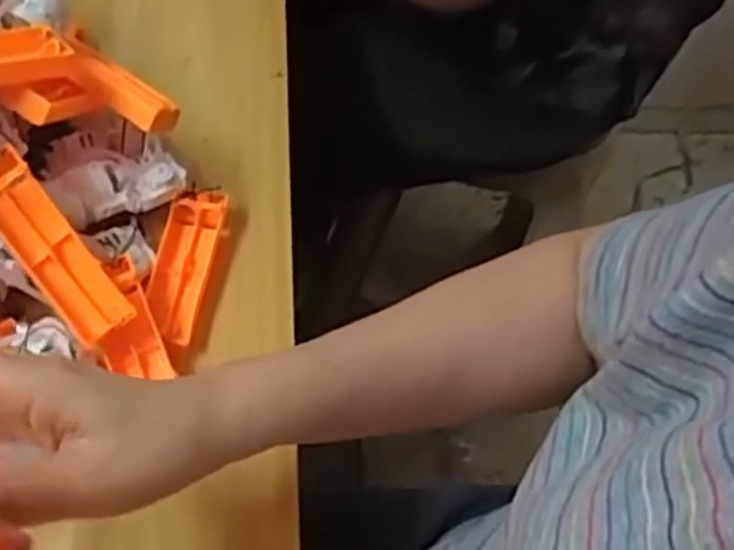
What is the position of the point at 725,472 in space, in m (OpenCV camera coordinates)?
(0.098, 0.058, 0.265)

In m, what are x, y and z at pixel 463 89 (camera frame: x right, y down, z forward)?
(0.080, -0.171, 0.857)

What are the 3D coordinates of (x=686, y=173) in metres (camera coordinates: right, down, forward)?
(0.548, -0.173, 1.716)

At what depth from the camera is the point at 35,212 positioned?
41.7cm

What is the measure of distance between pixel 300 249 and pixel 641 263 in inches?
33.16

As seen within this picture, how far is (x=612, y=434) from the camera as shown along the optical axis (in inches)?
13.26

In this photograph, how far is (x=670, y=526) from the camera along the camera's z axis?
26.7 cm

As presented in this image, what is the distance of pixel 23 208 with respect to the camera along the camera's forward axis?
1.366 feet

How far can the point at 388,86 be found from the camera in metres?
0.862

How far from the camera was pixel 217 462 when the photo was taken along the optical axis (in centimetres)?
32.8

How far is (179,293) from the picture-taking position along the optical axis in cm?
48.5

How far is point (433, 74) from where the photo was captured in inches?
33.66

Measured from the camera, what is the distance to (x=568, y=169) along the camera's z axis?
1074mm
